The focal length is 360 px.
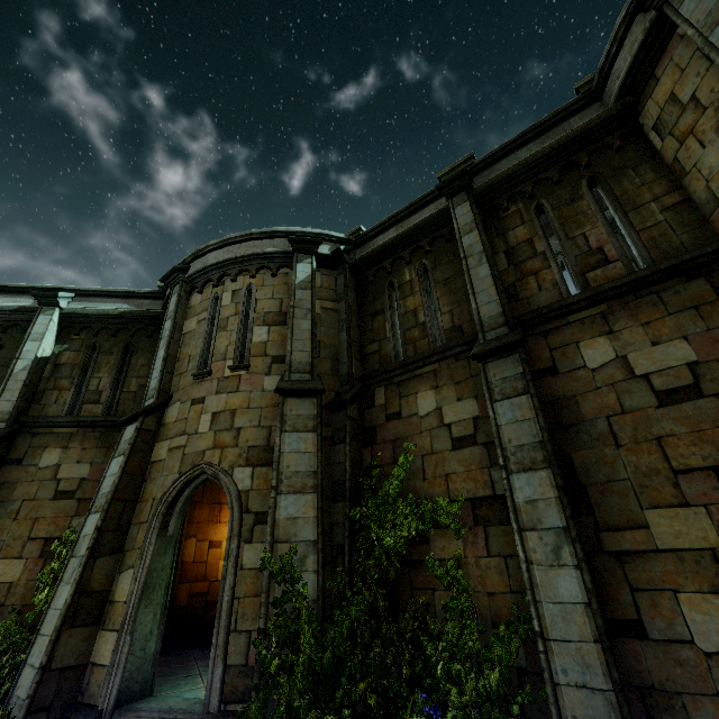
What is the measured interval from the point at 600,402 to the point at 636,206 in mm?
3655

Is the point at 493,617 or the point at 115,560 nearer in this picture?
the point at 493,617

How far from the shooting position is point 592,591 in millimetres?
4148

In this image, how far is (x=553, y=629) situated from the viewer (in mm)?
4242

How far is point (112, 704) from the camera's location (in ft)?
18.5

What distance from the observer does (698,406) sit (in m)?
4.69

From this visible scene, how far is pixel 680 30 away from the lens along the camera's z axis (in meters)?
5.70

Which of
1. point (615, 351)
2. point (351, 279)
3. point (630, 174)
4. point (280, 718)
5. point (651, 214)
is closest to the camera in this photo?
point (280, 718)

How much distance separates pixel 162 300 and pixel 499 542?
475 inches

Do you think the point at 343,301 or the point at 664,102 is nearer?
the point at 664,102

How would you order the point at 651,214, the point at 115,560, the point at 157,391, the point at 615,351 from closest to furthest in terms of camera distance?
1. the point at 615,351
2. the point at 651,214
3. the point at 115,560
4. the point at 157,391

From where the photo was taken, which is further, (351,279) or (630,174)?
(351,279)

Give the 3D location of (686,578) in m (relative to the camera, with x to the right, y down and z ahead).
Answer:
(3.73, 2.49, 4.10)

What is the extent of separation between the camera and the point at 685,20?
17.3 ft

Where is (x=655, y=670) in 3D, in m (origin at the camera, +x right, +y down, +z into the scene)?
(3.25, 3.41, 3.95)

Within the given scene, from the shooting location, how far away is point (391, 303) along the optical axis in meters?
9.12

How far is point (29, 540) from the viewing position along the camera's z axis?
8367 mm

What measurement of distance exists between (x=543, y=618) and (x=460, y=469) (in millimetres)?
2335

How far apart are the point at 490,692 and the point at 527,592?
1296 millimetres

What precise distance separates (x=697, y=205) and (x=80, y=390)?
1489 centimetres

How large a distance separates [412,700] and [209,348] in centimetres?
798

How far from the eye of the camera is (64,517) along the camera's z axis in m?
8.72

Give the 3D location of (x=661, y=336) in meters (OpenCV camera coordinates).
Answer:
(4.44, -0.34, 5.29)
